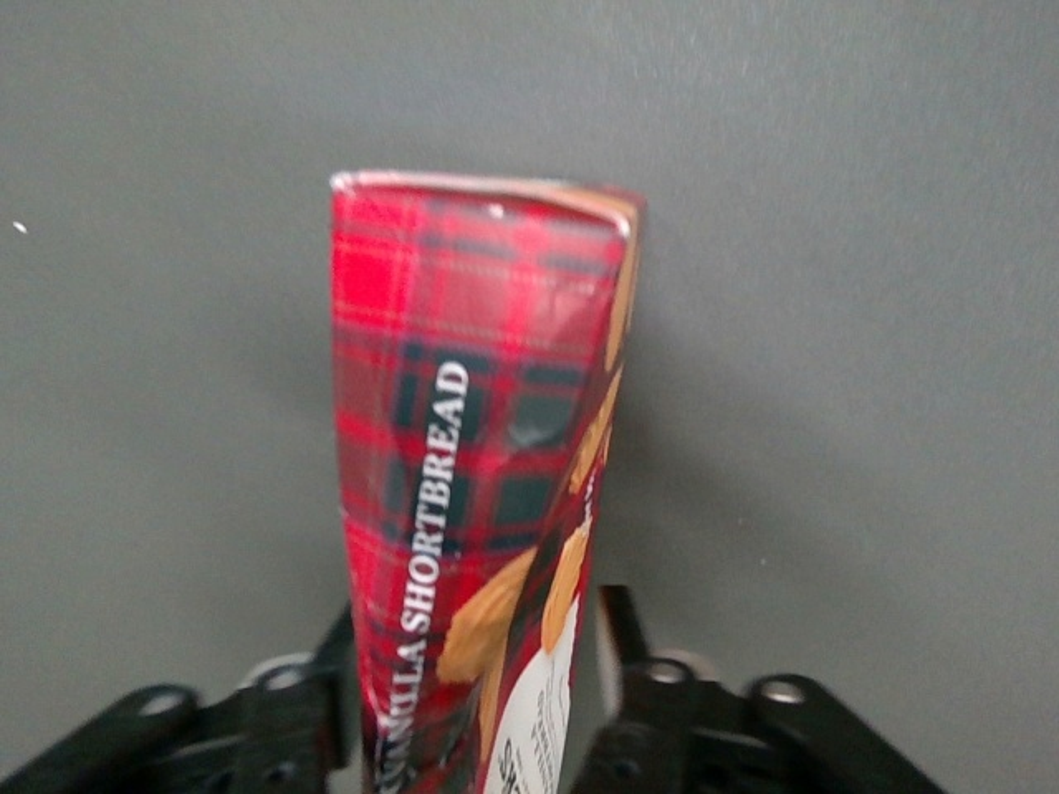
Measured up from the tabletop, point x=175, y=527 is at 0.0 cm.
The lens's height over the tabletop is 19.4 cm.
